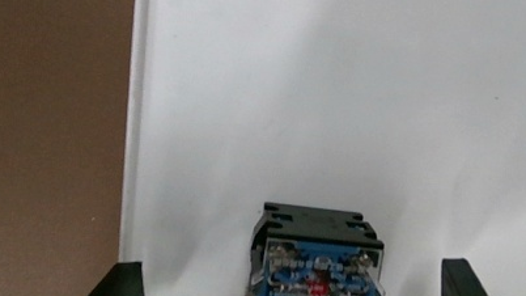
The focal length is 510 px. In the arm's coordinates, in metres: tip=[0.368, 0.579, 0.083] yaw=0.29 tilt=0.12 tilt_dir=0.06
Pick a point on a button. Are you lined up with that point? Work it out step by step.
Button: at (313, 295)
Where the gripper would land: (293, 270)
Offset right in the image ≈ 0.004 m
Offset up in the image ≈ 0.006 m, after correcting for the viewing angle (in raw pixels, the point is below the landing spot)
Image right, in the arm's axes = (cos(yaw), sin(yaw)) = (cos(0.29), sin(0.29)) = (0.958, 0.286)
Image up, in the arm's axes = (-sin(yaw), cos(yaw)) = (-0.286, 0.958)
Move = offset right · image right + offset up · image up = 0.004 · (0.958, 0.286) + 0.006 · (-0.286, 0.958) = (0.002, 0.007) m
Goal = tip + move = (0.368, 0.579) + (0.002, 0.007) = (0.370, 0.586) m
Length of the move = √(0.002² + 0.007²) = 0.007 m
Lined up (within 0.02 m)? 0.007 < 0.02, so yes
